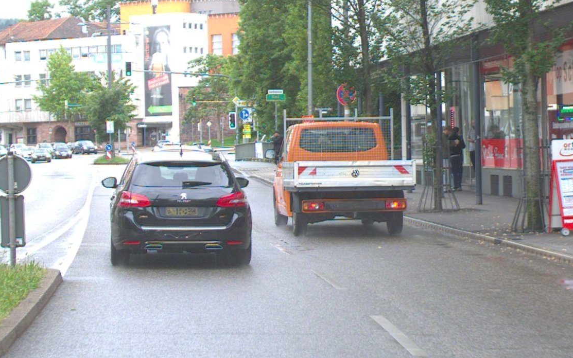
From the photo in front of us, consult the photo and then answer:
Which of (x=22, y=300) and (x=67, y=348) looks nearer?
(x=67, y=348)

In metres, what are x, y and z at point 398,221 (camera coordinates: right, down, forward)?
(1.87, 0.70, 29.53)

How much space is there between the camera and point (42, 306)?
15.3 metres

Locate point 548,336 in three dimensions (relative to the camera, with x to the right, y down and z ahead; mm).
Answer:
(2129, 1274, 14317)

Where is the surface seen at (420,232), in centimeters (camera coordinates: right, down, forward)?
(221, 87, 2897)

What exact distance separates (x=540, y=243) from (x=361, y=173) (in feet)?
13.6

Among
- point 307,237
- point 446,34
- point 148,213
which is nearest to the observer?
point 148,213

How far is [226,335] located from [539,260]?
384 inches

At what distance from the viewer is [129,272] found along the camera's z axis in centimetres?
2087

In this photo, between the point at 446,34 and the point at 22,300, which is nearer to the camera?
the point at 22,300

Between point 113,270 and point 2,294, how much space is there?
17.2ft

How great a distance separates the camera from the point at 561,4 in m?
31.7

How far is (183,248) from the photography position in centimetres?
2101

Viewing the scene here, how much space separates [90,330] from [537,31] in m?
14.8

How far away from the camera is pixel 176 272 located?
833 inches

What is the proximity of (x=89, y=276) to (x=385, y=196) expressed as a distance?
10996 millimetres

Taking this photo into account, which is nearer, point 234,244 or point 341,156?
point 234,244

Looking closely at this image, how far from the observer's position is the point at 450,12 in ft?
120

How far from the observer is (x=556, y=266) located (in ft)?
72.0

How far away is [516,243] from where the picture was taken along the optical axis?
85.7ft

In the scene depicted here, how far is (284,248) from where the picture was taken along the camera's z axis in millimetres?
26081

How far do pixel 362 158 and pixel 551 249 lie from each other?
6.96 m

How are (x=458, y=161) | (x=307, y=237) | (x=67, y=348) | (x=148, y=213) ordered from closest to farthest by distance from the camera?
(x=67, y=348) → (x=148, y=213) → (x=307, y=237) → (x=458, y=161)
